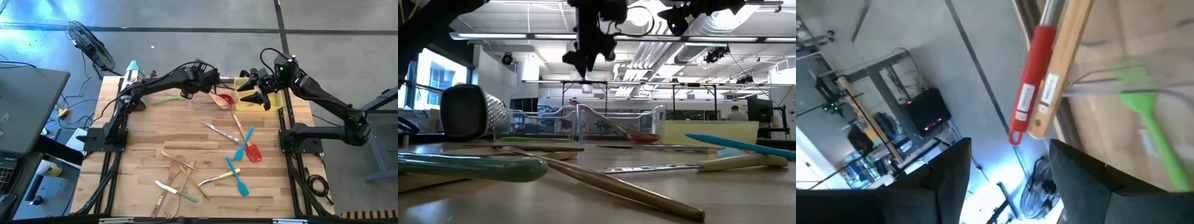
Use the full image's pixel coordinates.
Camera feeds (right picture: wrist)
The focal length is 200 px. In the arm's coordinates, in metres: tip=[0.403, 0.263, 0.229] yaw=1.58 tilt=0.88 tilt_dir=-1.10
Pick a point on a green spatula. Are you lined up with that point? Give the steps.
Green spatula: pixel (1153, 127)
Spot straight below the gripper: (1146, 45)
Error right in the image ≈ 0.047 m
Error up in the image ≈ -0.097 m
Image right, in the arm's axes = (cos(yaw), sin(yaw)) = (cos(1.58), sin(1.58)) = (-0.009, 1.000)
Image up, in the arm's axes = (-sin(yaw), cos(yaw)) = (-1.000, -0.009)
Move = error right * image right + error up * image up = 0.047 * (-0.009, 1.000) + (-0.097) * (-1.000, -0.009) = (0.097, 0.048) m
Goal = tip + move = (0.403, 0.263) + (0.097, 0.048) = (0.500, 0.311) m
Length of the move = sqrt(0.097^2 + 0.048^2) = 0.108 m
Lined up (within 0.02 m)? 0.108 >= 0.02, so no
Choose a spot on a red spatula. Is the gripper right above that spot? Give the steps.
Red spatula: pixel (1029, 87)
Spot straight below the gripper: (1146, 45)
Error right in the image ≈ -0.061 m
Error up in the image ≈ -0.028 m
Image right, in the arm's axes = (cos(yaw), sin(yaw)) = (cos(1.58), sin(1.58)) = (-0.009, 1.000)
Image up, in the arm's axes = (-sin(yaw), cos(yaw)) = (-1.000, -0.009)
Move = error right * image right + error up * image up = -0.061 * (-0.009, 1.000) + (-0.028) * (-1.000, -0.009) = (0.029, -0.061) m
Goal = tip + move = (0.403, 0.263) + (0.029, -0.061) = (0.432, 0.202) m
Length of the move = sqrt(0.029^2 + (-0.061)^2) = 0.068 m
Lined up (within 0.02 m)? 0.068 >= 0.02, so no
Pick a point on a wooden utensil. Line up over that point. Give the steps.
Wooden utensil: pixel (1060, 68)
Spot straight below the gripper: (1146, 45)
Error right in the image ≈ -0.040 m
Error up in the image ≈ -0.006 m
Image right, in the arm's axes = (cos(yaw), sin(yaw)) = (cos(1.58), sin(1.58)) = (-0.009, 1.000)
Image up, in the arm's axes = (-sin(yaw), cos(yaw)) = (-1.000, -0.009)
Move = error right * image right + error up * image up = -0.040 * (-0.009, 1.000) + (-0.006) * (-1.000, -0.009) = (0.006, -0.040) m
Goal = tip + move = (0.403, 0.263) + (0.006, -0.040) = (0.409, 0.223) m
Length of the move = sqrt(0.006^2 + (-0.040)^2) = 0.040 m
Lined up before moving (within 0.02 m)? 0.040 >= 0.02, so no
